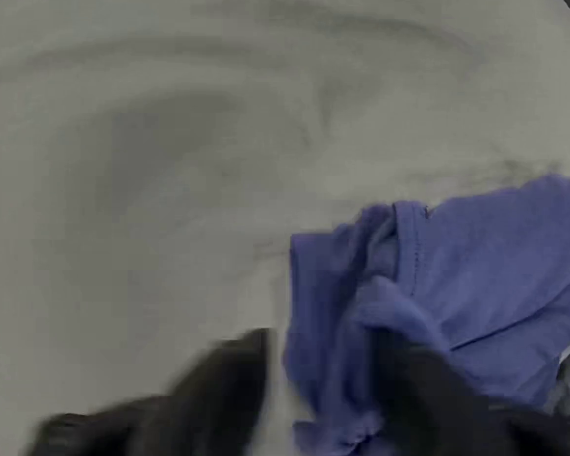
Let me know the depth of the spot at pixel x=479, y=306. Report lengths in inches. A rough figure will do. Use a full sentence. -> From the lens, the spot at pixel x=479, y=306 is about 6 in away.
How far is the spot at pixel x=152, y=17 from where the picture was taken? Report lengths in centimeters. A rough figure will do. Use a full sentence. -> The spot at pixel x=152, y=17 appears at a camera distance of 16 cm.
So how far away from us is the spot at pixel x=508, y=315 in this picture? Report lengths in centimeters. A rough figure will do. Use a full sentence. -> From the viewpoint of this photo, the spot at pixel x=508, y=315 is 14 cm away.
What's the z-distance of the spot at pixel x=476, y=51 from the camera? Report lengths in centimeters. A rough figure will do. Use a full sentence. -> In this image, the depth of the spot at pixel x=476, y=51 is roughly 20 cm.
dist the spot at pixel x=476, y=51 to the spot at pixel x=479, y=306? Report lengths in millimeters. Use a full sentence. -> In the real scene, the spot at pixel x=476, y=51 and the spot at pixel x=479, y=306 are separated by 256 mm, point to point.
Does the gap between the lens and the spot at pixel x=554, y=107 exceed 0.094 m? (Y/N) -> Y
